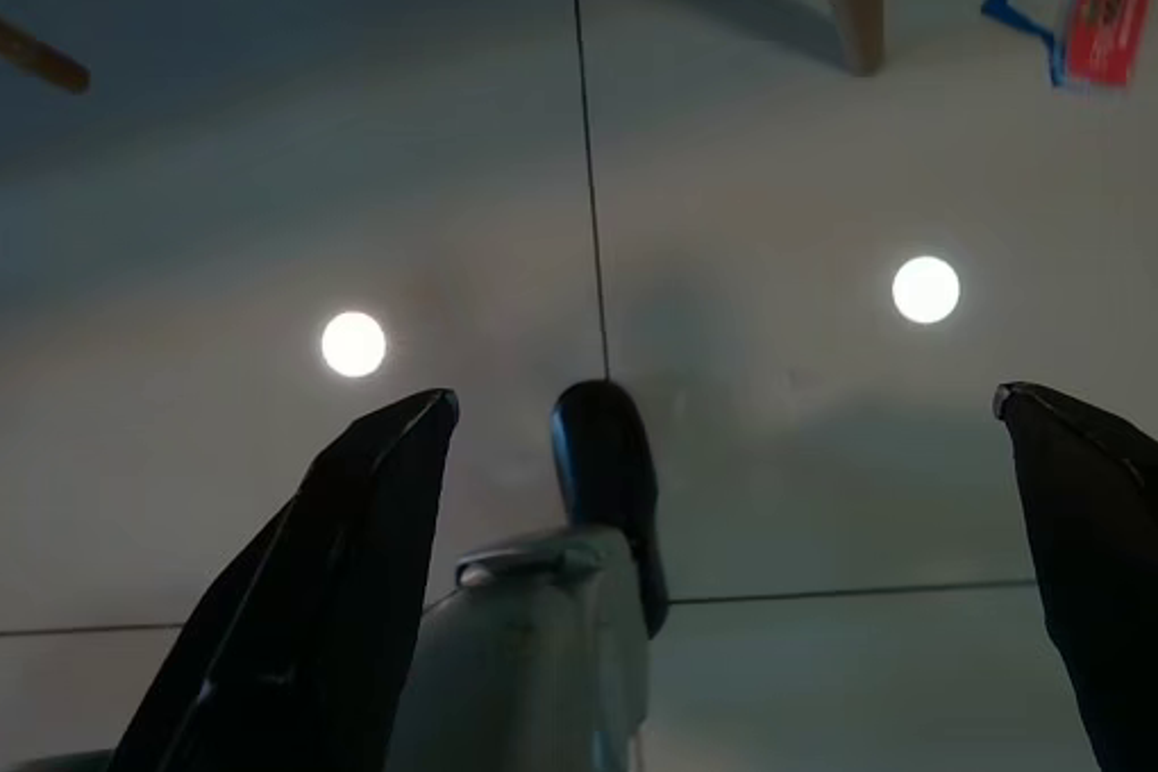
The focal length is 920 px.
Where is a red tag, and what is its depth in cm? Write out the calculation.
Position in the image: (1111, 10)
Edges: (1075, 8), (1143, 27)
Apparent size = √((1143 - 1075)² + (27 - 8)²) = 71 px
Real size ≈ 4.9 cm
Depth = focal length · real size / apparent size = 920 · 4.9 / 71 = 63.5 cm
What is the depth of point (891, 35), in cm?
66.5
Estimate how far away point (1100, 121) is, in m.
0.650
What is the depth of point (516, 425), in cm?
69.7
